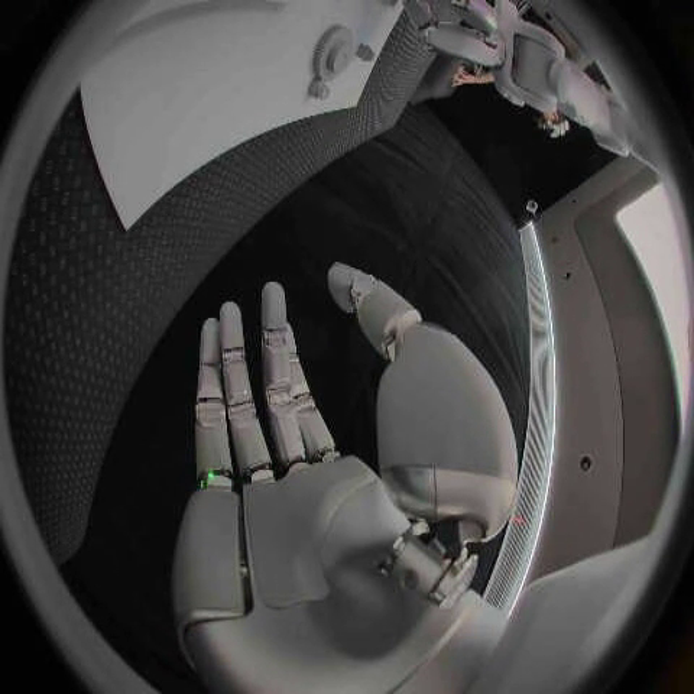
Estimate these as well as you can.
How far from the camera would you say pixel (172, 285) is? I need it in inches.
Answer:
6.8in
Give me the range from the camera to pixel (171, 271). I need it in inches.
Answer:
6.3in
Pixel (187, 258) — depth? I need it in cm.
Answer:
17.4cm
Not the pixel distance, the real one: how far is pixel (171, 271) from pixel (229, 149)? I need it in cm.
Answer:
11.8cm
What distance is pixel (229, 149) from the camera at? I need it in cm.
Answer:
13.2cm
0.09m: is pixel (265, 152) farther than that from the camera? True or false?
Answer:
True
